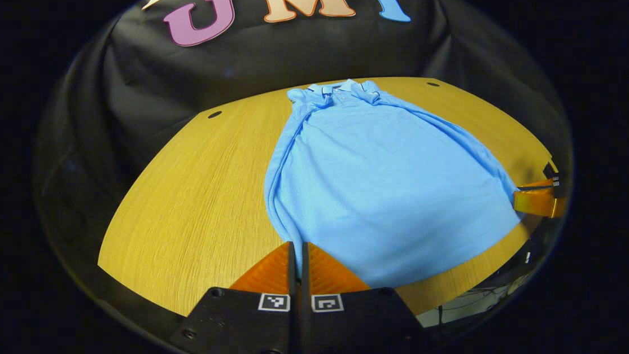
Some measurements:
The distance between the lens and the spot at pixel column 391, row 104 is 33 centimetres.
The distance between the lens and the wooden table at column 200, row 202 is 20 centimetres.
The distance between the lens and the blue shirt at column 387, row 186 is 18 centimetres.
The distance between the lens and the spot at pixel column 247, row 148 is 29 centimetres.
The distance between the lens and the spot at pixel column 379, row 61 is 54 centimetres.
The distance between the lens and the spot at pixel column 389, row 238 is 14 centimetres.
